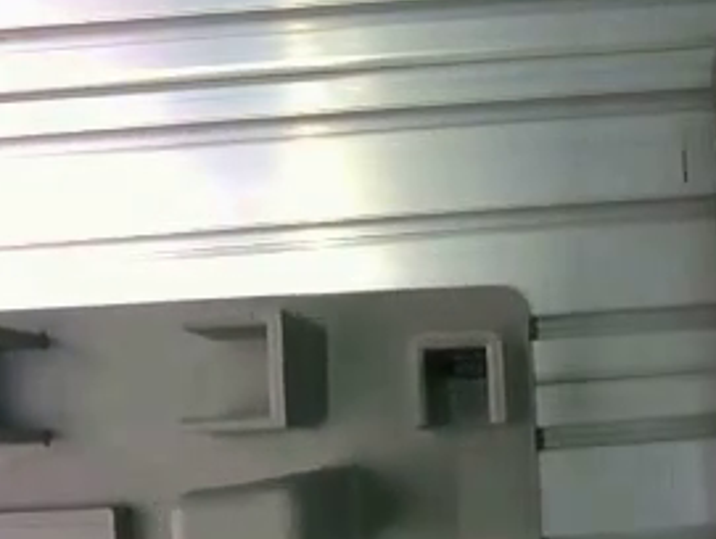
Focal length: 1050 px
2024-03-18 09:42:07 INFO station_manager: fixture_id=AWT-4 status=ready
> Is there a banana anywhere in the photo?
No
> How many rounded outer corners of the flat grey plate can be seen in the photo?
One
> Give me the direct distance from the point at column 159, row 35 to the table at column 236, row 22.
3 centimetres.
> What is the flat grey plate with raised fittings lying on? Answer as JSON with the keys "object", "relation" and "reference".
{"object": "grey plate", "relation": "on", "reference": "grooved metal surface"}
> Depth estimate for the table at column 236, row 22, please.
40 centimetres.
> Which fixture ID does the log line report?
AWT-4
